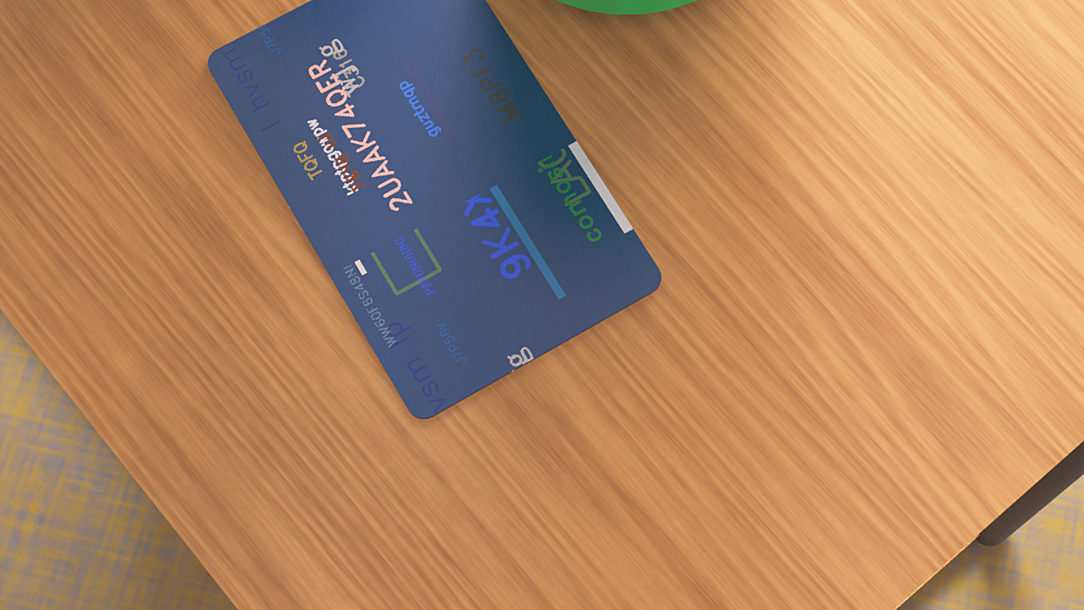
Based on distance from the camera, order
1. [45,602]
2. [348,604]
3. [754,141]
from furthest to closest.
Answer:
1. [45,602]
2. [754,141]
3. [348,604]

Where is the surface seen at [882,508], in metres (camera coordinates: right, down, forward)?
(0.062, 0.037, 0.339)

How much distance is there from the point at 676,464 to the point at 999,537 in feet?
1.03

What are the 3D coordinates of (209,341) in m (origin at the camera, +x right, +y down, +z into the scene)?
(-0.062, 0.007, 0.349)

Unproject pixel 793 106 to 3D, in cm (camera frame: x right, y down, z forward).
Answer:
(4.9, -3.9, 36.4)

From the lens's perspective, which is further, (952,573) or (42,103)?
(952,573)

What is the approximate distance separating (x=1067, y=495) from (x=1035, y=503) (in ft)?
0.25

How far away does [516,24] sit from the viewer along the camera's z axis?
370mm

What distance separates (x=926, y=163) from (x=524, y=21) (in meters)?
0.08

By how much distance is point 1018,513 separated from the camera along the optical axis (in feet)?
1.94

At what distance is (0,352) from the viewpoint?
660mm

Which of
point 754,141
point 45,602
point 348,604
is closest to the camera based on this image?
point 348,604

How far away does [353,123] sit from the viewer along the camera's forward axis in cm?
36.2

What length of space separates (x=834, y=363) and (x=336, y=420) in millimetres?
93

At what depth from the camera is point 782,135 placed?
1.188 ft

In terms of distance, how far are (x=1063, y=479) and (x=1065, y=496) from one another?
4.13 inches

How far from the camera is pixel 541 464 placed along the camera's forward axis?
1.121 ft

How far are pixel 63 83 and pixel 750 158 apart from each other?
0.13 meters

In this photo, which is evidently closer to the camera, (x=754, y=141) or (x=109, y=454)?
(x=754, y=141)

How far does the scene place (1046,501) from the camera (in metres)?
0.57

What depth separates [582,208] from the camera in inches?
14.03

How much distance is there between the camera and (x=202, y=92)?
1.197 ft

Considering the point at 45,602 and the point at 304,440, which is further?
the point at 45,602
